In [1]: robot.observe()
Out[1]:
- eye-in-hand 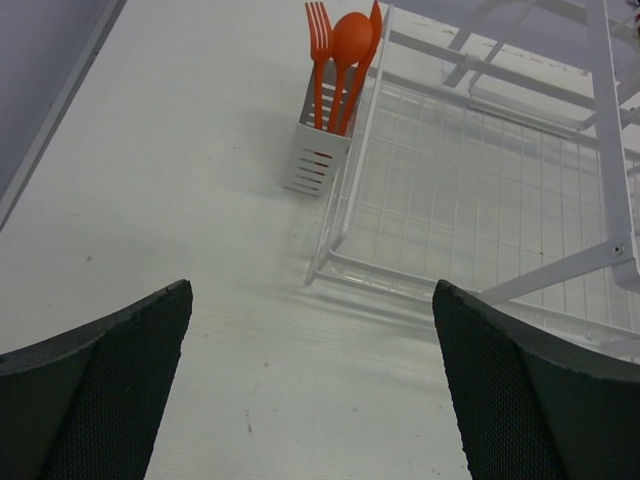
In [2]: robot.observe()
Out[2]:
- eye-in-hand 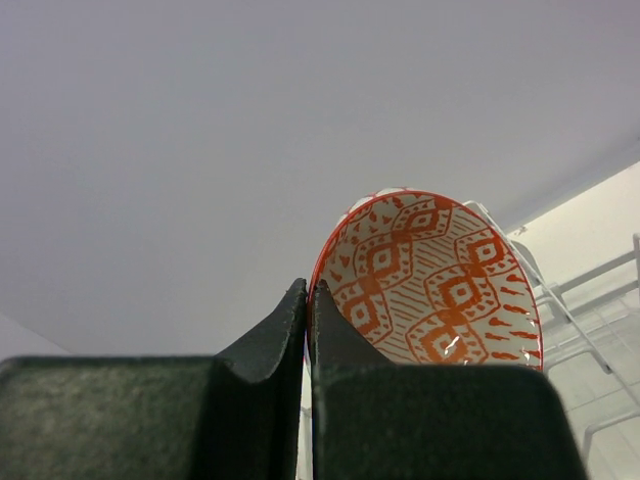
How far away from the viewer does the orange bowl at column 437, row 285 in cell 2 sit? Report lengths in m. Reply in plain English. About 0.204 m.
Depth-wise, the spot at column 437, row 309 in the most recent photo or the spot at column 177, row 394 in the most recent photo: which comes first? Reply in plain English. That would be the spot at column 177, row 394 in the most recent photo.
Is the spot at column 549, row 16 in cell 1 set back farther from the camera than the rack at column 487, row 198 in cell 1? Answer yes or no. Yes
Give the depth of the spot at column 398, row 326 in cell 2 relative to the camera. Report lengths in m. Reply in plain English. Roughly 0.201 m.
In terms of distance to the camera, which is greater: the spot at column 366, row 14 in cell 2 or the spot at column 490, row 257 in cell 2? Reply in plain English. The spot at column 366, row 14 in cell 2 is deeper.
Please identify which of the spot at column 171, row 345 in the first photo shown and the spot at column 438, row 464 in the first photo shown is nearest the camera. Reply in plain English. Should be the spot at column 171, row 345 in the first photo shown.
